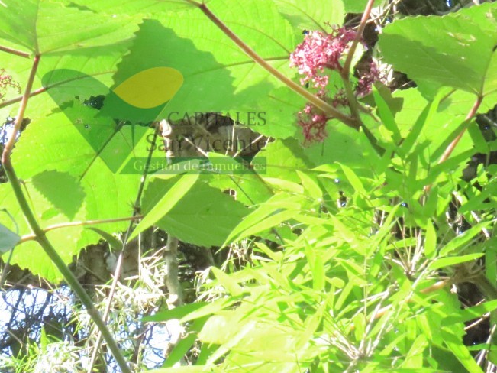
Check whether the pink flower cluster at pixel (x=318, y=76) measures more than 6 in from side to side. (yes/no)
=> No
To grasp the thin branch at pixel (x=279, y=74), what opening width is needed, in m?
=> 0.005 m
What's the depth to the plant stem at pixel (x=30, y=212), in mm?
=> 852 mm
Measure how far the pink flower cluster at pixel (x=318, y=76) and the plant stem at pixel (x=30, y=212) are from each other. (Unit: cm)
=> 26.4 cm
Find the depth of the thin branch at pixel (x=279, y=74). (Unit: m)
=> 0.881 m
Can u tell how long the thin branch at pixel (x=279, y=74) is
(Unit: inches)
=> 6.2 in
